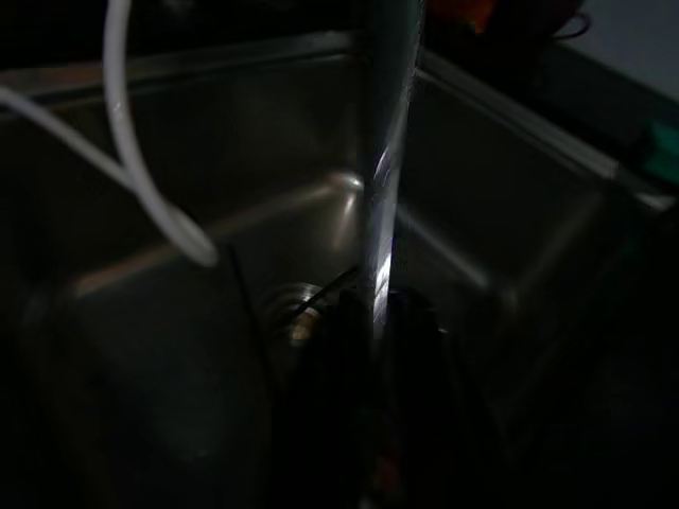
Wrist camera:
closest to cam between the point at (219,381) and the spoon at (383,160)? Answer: The spoon at (383,160)
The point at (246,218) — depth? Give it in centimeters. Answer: Around 52.5 cm
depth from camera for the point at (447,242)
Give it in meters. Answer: Around 0.579 m
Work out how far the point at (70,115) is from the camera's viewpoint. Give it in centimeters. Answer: Around 32.2 cm
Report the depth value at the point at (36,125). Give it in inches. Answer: Around 12.0 in
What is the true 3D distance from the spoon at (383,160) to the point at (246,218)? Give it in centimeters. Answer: Around 45.1 cm
